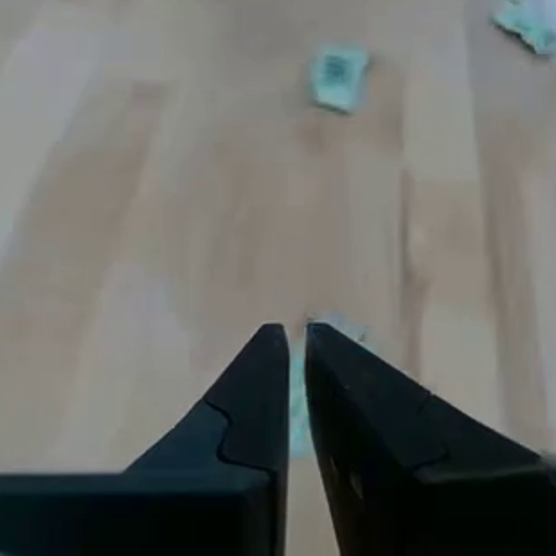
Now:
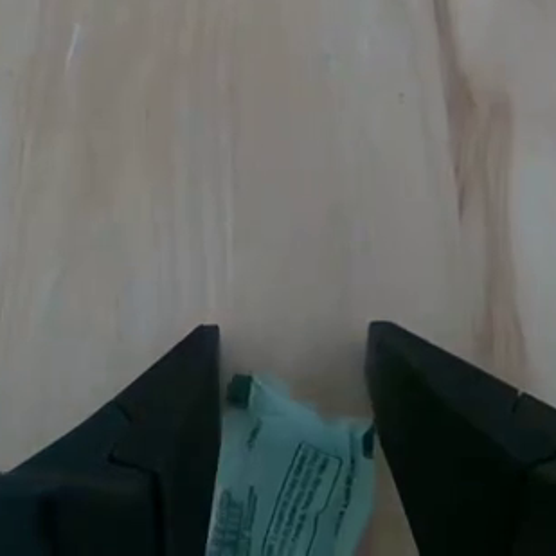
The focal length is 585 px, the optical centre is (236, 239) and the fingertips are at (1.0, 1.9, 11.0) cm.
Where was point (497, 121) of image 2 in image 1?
[421, 289]
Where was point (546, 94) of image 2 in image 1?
[442, 283]
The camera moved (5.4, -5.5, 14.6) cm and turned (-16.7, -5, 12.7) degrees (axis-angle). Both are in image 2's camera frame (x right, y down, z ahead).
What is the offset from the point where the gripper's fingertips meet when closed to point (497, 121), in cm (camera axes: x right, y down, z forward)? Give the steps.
Match in image 1: (421, 289)
Lens distortion: small
Corrected for the turn = (421, 289) rotated by (16.7, 5, -12.7) degrees = (472, 66)
Shift in y = 66 - 121 = -55 px
Pixels from centre = 66 - 239 = -173 px
Depth = (focal length * move down - pixels from centre * move ahead) / shift = (585 * (-5.5) - (-173) * 14.6) / (-55) = (-3217.5 - (-2525.8)) / (-55) = -691.7 / (-55) = 12.6 cm
Right of the camera = (x - centre x) * depth / focal length = (497 - 236) * 12.6 / 585 = 5.6 cm
Down from the camera = (y - centre y) * depth / focal length = (121 - 239) * 12.6 / 585 = -2.5 cm
Offset = (right, down, depth) - fingertips = (5.6, -2.5, 12.6) - (1.0, 1.9, 11.0) = (4.6, -4.4, 1.6) cm
If I closed now, would that point be between the fingertips? no
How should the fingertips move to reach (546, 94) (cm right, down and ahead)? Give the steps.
Match in image 1: (442, 283)
Lens distortion: small
Corrected for the turn = (442, 283) rotated by (16.7, 5, -12.7) degrees = (495, 54)
Shift in x = 495 - 546 = -51 px
Pixels from centre = 495 - 236 = 259 px
Depth = (focal length * move right - pixels from centre * move ahead) / shift = (585 * 5.4 - 259 * 14.6) / (-51) = (3159 - 3781.4) / (-51) = -622.4 / (-51) = 12.2 cm
Right of the camera = (x - centre x) * depth / focal length = (546 - 236) * 12.2 / 585 = 6.5 cm
Down from the camera = (y - centre y) * depth / focal length = (94 - 239) * 12.2 / 585 = -3.0 cm
Offset = (right, down, depth) - fingertips = (6.5, -3.0, 12.2) - (1.0, 1.9, 11.0) = (5.5, -4.9, 1.2) cm
If I closed now, would that point be between the fingertips? no
